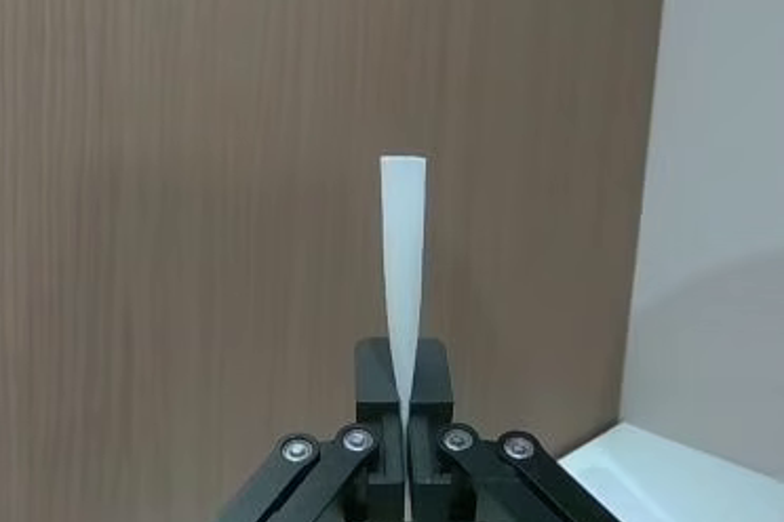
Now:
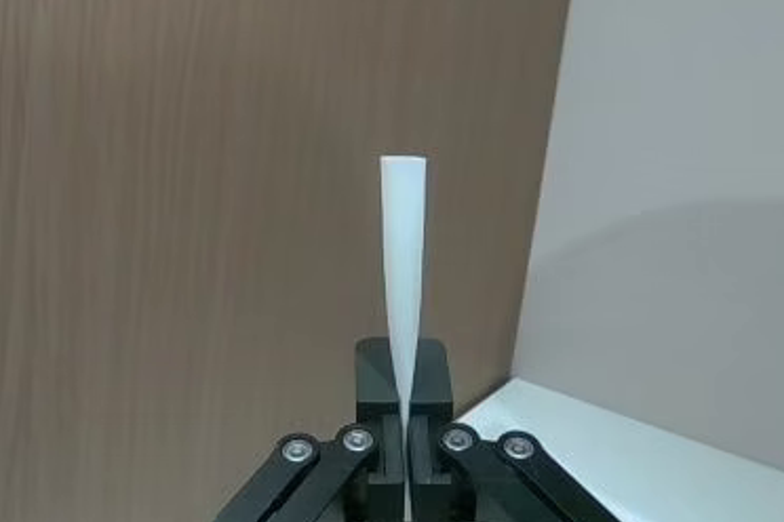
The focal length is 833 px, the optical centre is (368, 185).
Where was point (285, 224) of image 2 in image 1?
[356, 278]
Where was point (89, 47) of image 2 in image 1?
[169, 143]
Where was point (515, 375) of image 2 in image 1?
[622, 420]
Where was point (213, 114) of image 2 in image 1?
[281, 189]
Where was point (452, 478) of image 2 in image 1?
on the gripper
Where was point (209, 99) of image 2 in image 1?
[277, 177]
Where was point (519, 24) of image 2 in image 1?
[595, 83]
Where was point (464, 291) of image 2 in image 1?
[554, 337]
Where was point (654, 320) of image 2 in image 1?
[755, 366]
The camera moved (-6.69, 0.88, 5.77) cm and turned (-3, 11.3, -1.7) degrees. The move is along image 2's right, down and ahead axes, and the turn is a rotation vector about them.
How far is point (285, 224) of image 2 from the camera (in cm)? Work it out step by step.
Same point in image 1: (356, 278)
Lens distortion: small
Without the rotation = (356, 278) rotated by (3, -11.3, 1.7) degrees = (187, 233)
Disparity in x = 187 - 285 = -98 px
Pixels from centre = 187 - 368 = -181 px
Depth = (focal length * move right - pixels from centre * move ahead) / disparity = (833 * (-6.69) - (-181) * 5.77) / (-98) = (-5572.77 - (-1044.37)) / (-98) = -4528.4 / (-98) = 46.2 cm
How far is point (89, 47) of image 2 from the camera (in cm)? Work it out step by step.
Same point in image 1: (169, 143)
Lens distortion: small
Without the rotation = (169, 143) rotated by (3, -11.3, 1.7) degrees = (-15, 86)
Disparity in x = -15 - 89 = -104 px
Pixels from centre = -15 - 368 = -383 px
Depth = (focal length * move right - pixels from centre * move ahead) / disparity = (833 * (-6.69) - (-383) * 5.77) / (-104) = (-5572.77 - (-2209.91)) / (-104) = -3362.86 / (-104) = 32.3 cm
